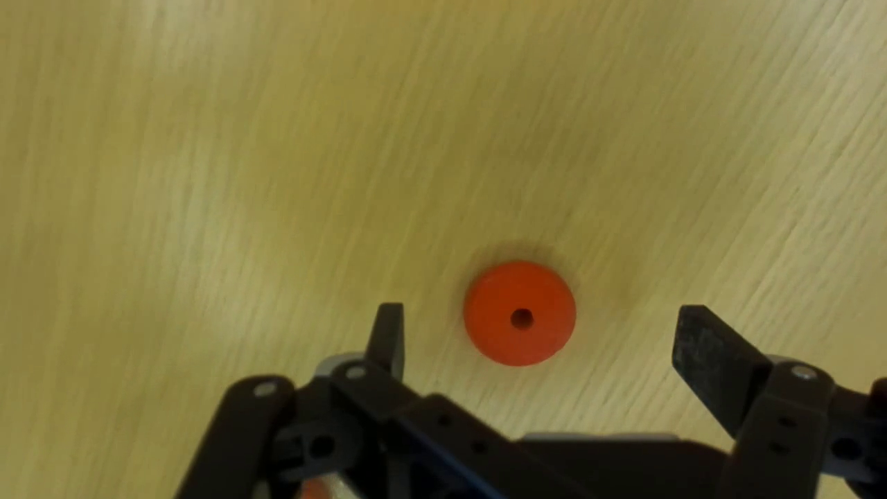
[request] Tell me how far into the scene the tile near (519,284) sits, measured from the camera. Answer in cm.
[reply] 16.6 centimeters.
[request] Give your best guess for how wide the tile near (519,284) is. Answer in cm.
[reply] 3.7 centimeters.
